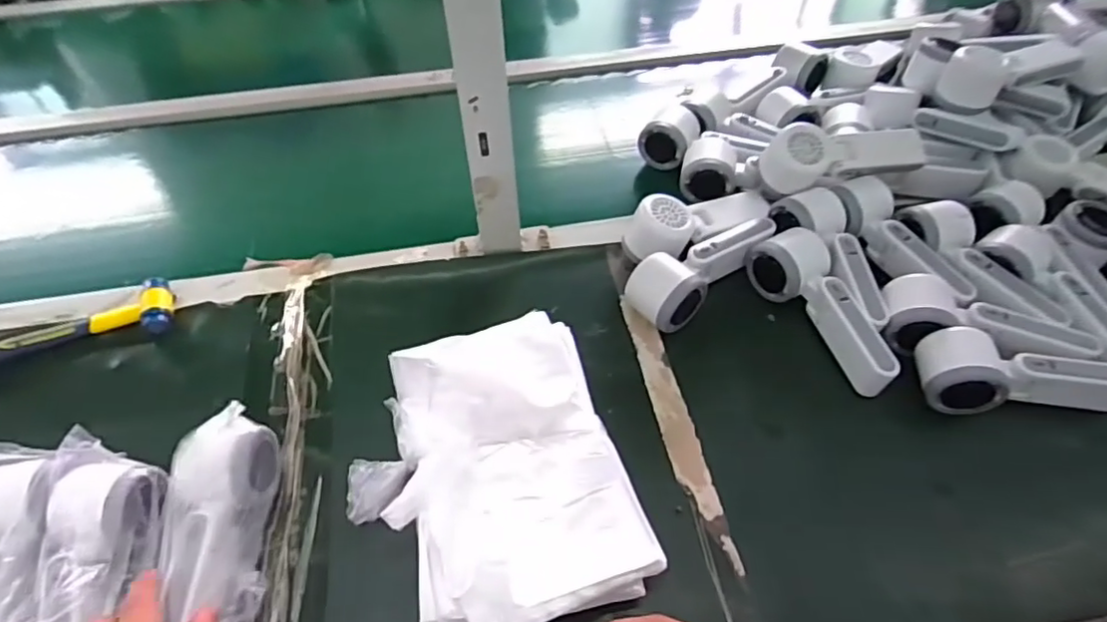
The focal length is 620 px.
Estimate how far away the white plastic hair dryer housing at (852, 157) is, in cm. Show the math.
Opposite edges: (758, 165), (918, 133)
Physical size ~ 16.3 cm
Apparent size = sqrt((918 - 758)**2 + (165 - 133)**2) = 163 px
Depth = focal length * physical size / apparent size = 620 * 16.3 / 163 = 62.0 cm
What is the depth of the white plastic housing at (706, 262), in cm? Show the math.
Opposite edges: (768, 217), (657, 330)
Physical size ~ 14.7 cm
Apparent size = sqrt((768 - 657)**2 + (330 - 217)**2) = 158 px
Depth = focal length * physical size / apparent size = 620 * 14.7 / 158 = 57.7 cm
